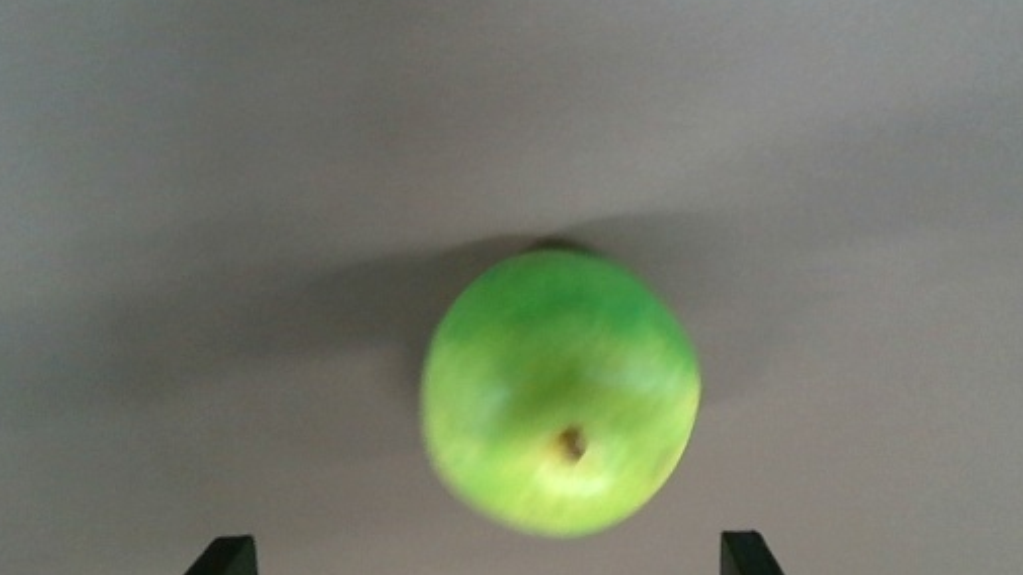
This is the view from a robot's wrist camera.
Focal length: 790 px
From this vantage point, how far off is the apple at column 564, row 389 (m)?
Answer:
Maybe 0.210 m.
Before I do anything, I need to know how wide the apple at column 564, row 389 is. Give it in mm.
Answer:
Close to 78 mm.
